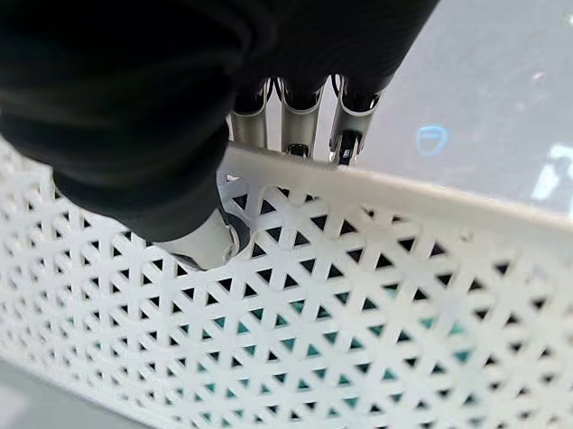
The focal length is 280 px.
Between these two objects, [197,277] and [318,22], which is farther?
[197,277]

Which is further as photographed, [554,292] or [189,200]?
[554,292]

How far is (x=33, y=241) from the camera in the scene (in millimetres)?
158

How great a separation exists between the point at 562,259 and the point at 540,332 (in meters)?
0.04

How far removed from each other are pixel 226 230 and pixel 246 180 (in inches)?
1.25

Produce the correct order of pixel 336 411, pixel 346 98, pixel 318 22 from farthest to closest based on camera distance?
pixel 336 411 > pixel 346 98 > pixel 318 22

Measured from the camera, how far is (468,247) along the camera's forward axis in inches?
4.74

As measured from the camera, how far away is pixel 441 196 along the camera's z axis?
117 millimetres

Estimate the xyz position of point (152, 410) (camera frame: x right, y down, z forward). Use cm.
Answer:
(-8.7, 12.7, 17.5)

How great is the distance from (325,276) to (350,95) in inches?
3.01

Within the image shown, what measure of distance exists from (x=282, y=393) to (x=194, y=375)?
0.05m

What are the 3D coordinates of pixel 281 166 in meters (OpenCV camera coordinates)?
(-0.002, -0.020, 0.120)

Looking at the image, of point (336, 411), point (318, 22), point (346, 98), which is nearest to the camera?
point (318, 22)

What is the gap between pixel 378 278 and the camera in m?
0.13

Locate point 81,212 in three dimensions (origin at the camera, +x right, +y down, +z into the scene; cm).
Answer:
(-10.1, -0.1, 13.7)

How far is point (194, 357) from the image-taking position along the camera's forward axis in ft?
0.52

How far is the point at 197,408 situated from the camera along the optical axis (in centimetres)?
16.7

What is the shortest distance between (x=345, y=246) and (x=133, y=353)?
0.466 feet

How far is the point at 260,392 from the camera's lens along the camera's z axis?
0.508 ft

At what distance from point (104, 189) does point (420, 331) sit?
13.9 centimetres

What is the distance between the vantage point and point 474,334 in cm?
13.0

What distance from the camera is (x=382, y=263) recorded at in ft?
0.43

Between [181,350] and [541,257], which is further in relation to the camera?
[181,350]
